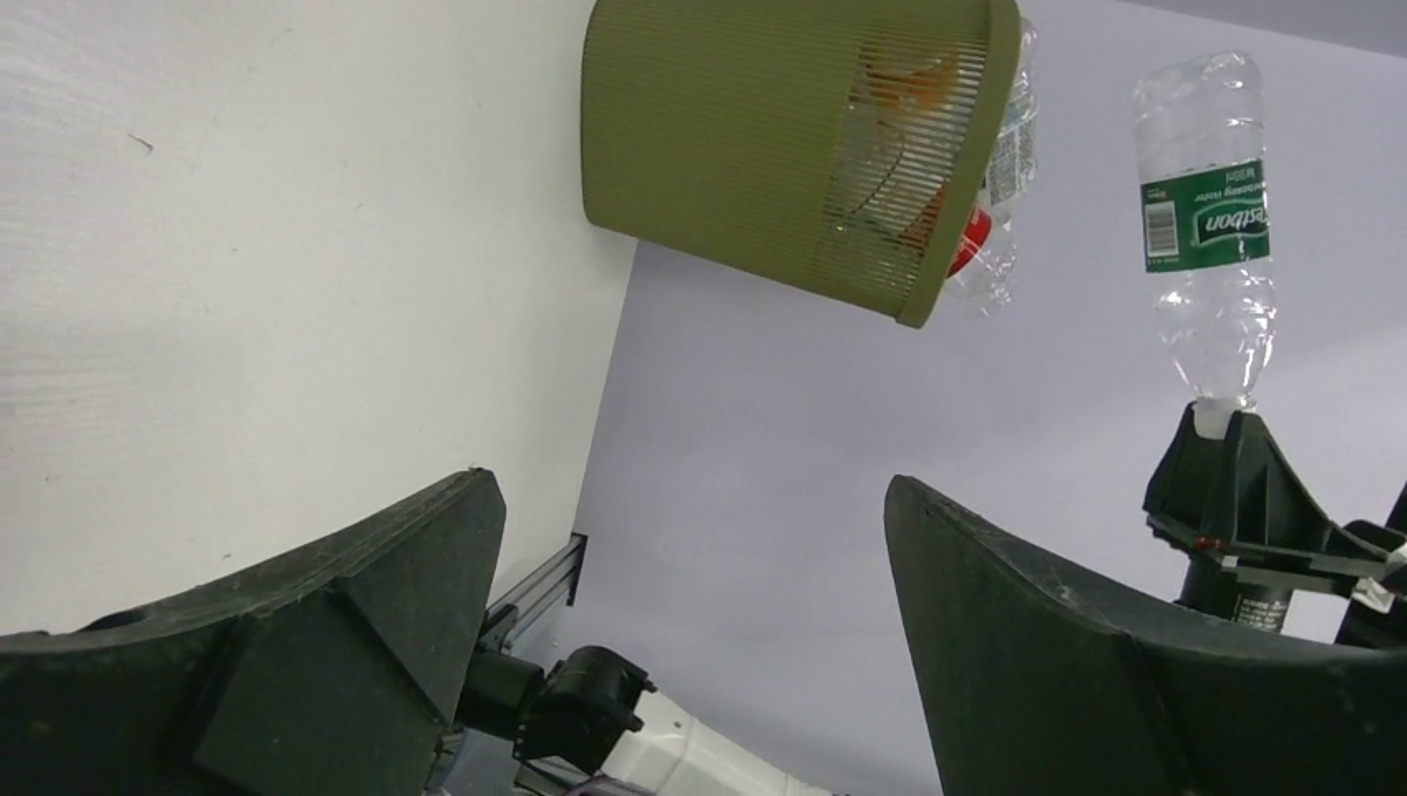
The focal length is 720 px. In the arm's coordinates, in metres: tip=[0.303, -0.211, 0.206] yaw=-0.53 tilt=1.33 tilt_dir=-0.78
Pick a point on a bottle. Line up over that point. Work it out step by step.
Bottle: at (1198, 131)
Going straight down, the gripper lands: left of the picture
Error right in the picture ≈ 0.338 m
Error up in the picture ≈ -0.167 m
Picture right, in the arm's axes = (cos(yaw), sin(yaw)) = (cos(-0.53), sin(-0.53)) = (0.863, -0.506)
Picture up, in the arm's axes = (-sin(yaw), cos(yaw)) = (0.506, 0.863)
Move = error right · picture right + error up · picture up = 0.338 · (0.863, -0.506) + (-0.167) · (0.506, 0.863) = (0.207, -0.315) m
Goal = tip + move = (0.303, -0.211) + (0.207, -0.315) = (0.510, -0.526) m
Length of the move = √(0.207² + (-0.315)²) = 0.377 m
Already lined up (within 0.02 m)? 0.377 ≥ 0.02, so no
